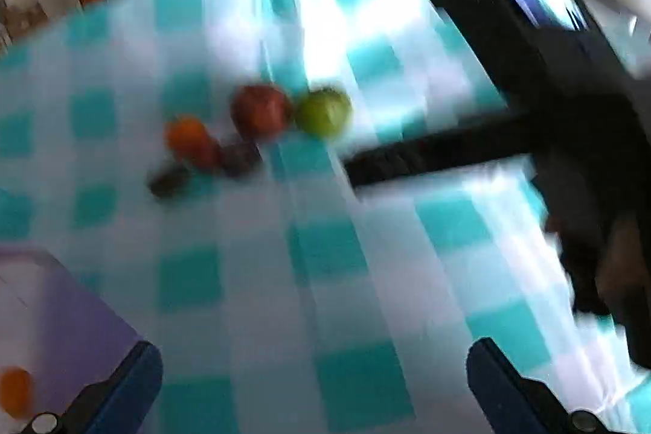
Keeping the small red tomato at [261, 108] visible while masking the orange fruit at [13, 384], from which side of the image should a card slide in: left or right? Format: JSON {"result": "left"}
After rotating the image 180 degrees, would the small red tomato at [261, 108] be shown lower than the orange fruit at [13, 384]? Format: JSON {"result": "yes"}
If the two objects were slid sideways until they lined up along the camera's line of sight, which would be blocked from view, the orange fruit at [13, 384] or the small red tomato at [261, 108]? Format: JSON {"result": "the small red tomato"}
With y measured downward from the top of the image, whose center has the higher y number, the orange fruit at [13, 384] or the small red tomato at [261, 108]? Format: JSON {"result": "the orange fruit"}
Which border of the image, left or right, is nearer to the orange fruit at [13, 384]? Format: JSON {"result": "left"}
